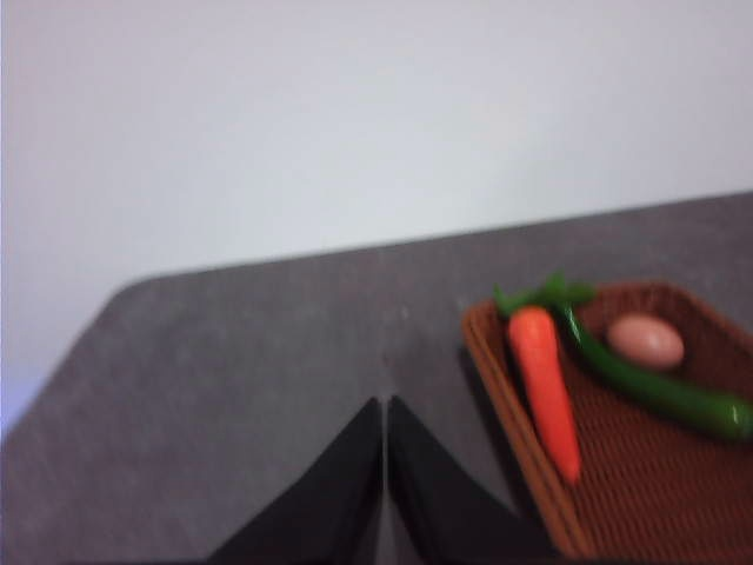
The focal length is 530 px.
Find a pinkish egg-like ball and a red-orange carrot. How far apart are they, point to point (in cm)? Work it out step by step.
Pinkish egg-like ball: at (646, 341), depth ≈ 42.9 cm
Red-orange carrot: at (547, 381), depth ≈ 39.4 cm
Gap in the image plane ≈ 9.3 cm
Depth gap = 42.9 − 39.4 = 3.5 cm
Straight-line distance = √(gap in the image plane² + depth gap²) = √(9.3² + 3.5²) = 9.9 cm
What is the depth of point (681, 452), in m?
0.367
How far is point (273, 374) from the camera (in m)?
0.525
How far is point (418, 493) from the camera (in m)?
0.081
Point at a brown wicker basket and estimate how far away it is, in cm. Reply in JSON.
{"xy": [535, 472], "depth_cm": 30.4}
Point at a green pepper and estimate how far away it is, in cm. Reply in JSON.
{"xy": [659, 394], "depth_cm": 38.9}
